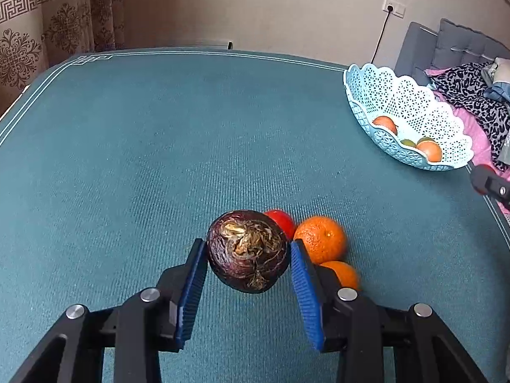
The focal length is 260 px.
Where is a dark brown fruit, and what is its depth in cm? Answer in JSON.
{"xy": [248, 248], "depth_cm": 11.0}
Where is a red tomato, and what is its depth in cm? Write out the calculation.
Position in the image: (287, 220)
Edges: (272, 209), (293, 233)
Apparent span = √((293 - 272)² + (233 - 209)²) = 32 px
Actual span ≈ 2.5 cm
Distance from the camera = focal length · actual span / apparent span = 260 · 2.5 / 32 = 20.3 cm
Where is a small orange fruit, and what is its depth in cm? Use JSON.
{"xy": [346, 273], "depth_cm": 15.4}
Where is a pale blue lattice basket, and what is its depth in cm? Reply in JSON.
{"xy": [376, 93], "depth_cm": 36.6}
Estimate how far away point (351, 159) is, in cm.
28.6
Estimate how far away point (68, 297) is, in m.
0.138
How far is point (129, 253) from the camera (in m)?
0.174
